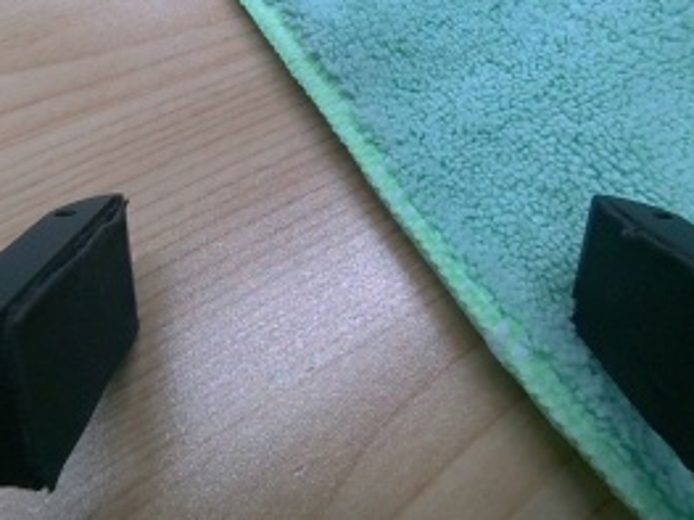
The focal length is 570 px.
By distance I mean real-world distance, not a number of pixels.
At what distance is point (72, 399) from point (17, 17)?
0.331ft

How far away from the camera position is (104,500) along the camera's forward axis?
0.089 m

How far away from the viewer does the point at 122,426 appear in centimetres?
9.3

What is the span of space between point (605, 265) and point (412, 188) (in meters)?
0.032

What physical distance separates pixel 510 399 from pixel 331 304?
0.113 ft

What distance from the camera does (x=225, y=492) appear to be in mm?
90

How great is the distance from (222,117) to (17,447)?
0.251 feet

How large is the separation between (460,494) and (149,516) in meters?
0.049

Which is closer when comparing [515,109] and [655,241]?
[655,241]

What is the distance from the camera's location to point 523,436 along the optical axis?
0.318 ft

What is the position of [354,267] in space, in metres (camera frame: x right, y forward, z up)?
(0.001, 0.107, -0.001)

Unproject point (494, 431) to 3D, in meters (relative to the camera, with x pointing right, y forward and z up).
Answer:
(0.024, 0.097, -0.028)

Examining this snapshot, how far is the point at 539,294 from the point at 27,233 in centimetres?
7.6

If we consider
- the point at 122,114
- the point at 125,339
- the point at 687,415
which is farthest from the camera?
the point at 122,114

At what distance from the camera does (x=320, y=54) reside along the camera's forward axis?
111mm

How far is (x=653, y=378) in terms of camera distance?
0.253ft

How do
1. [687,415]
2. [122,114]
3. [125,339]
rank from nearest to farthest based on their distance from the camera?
[687,415] → [125,339] → [122,114]

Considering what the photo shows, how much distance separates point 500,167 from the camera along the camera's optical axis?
4.01 inches

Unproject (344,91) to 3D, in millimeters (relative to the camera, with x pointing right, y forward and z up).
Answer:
(-1, 106, 32)

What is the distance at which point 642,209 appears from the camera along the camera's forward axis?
83 mm

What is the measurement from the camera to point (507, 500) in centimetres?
9.3

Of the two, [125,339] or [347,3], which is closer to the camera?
[125,339]

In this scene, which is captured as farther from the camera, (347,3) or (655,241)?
(347,3)
